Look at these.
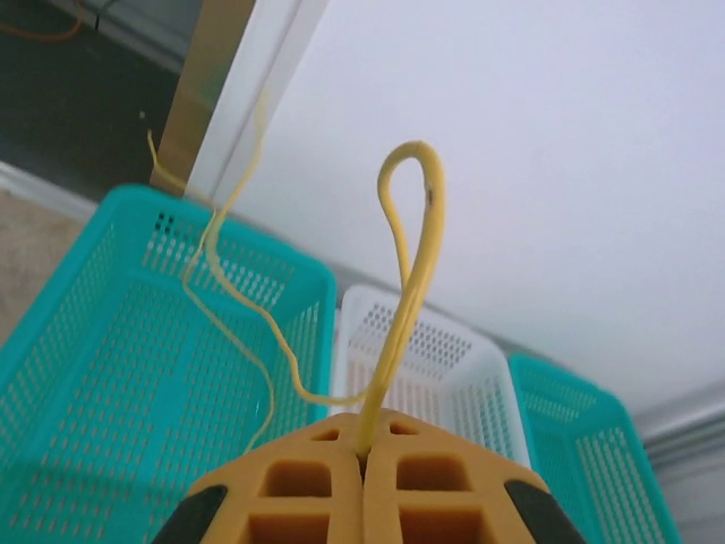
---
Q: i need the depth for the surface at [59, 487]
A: The surface at [59, 487] sits about 364 millimetres away.
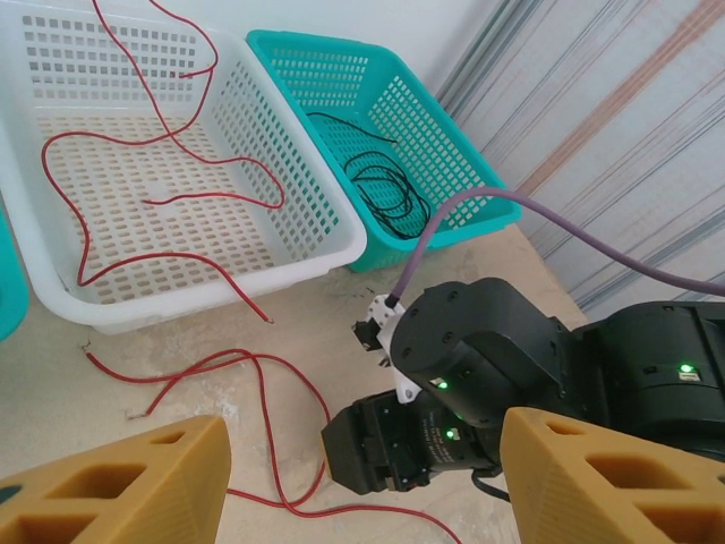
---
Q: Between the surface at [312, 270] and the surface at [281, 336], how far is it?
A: Close to 105 millimetres.
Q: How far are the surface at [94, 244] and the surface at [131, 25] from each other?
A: Roughly 242 millimetres.
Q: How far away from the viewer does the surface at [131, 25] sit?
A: It's 460 millimetres away.
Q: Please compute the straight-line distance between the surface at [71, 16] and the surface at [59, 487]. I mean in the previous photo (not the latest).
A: Estimated: 2163 millimetres.
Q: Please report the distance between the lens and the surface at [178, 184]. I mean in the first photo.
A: Depth: 596 millimetres.
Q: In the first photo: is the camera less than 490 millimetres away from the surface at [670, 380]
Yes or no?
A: no
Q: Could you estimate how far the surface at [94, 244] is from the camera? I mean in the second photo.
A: Looks like 399 millimetres.
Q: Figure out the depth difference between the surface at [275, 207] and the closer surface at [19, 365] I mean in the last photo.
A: 123 millimetres farther.
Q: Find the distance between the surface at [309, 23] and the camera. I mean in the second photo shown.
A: 666 millimetres, roughly.
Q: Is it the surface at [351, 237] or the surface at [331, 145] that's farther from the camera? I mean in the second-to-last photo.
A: The surface at [351, 237] is farther.
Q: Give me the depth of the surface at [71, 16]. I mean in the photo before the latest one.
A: 1846 millimetres or so.
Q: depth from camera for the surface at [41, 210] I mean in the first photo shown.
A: 508 millimetres or so.
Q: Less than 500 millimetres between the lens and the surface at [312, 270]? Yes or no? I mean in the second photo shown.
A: yes
